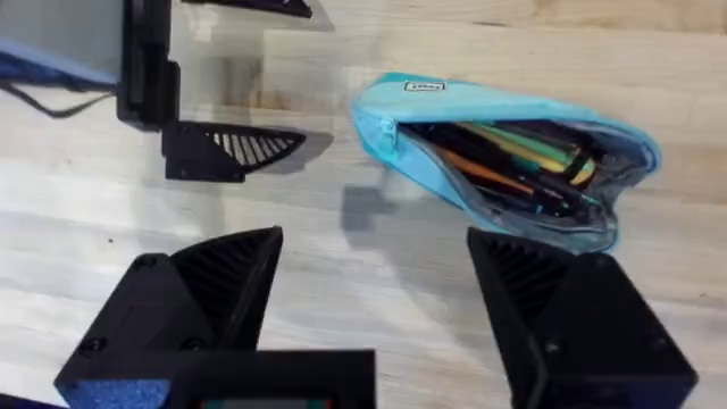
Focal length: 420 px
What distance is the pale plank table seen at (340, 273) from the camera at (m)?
0.409 metres
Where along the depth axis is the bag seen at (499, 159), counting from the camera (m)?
0.340 metres
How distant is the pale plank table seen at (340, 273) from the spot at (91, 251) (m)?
0.281 metres
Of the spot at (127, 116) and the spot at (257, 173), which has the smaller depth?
the spot at (127, 116)
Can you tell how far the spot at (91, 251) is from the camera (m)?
0.455 metres
